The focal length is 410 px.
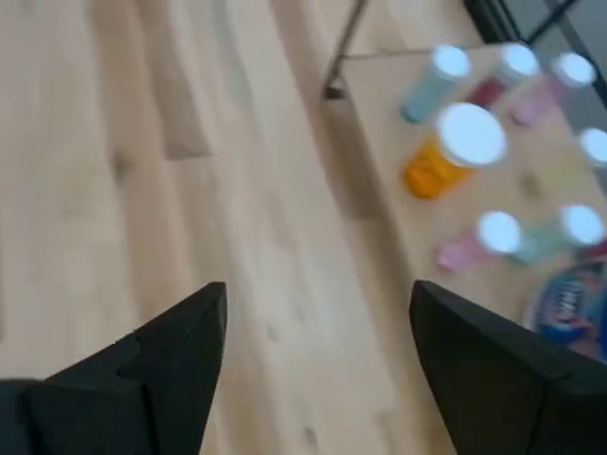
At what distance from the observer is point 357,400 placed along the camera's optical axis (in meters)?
0.305

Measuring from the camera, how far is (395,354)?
0.323 m

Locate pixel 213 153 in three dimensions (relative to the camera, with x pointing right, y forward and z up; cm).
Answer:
(-7.8, 34.9, 6.4)

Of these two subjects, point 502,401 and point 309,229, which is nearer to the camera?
point 502,401

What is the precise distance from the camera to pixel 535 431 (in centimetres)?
6.1

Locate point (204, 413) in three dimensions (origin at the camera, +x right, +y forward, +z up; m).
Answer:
(-0.021, 0.085, -0.040)

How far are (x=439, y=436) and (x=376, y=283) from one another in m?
0.122

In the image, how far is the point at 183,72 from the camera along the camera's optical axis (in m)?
0.370

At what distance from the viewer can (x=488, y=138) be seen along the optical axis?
0.269 m

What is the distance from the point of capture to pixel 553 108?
38.6cm

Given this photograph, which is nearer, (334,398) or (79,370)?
(79,370)

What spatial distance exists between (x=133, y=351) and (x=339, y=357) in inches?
10.45

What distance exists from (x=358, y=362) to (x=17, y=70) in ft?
1.231

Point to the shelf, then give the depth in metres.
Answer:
(378, 120), 0.340 metres

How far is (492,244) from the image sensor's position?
0.249 metres

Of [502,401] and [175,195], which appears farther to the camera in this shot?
[175,195]

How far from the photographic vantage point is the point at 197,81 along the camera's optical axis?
370mm

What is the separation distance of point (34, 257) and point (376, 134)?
279 millimetres
